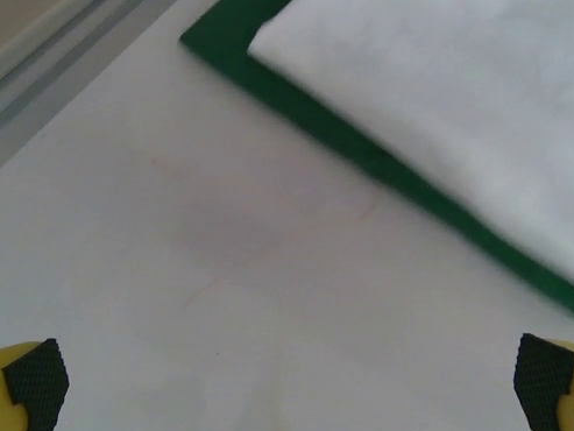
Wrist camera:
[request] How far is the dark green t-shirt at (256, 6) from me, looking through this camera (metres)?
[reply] 0.286 metres
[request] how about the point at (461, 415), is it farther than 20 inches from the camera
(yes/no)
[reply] no
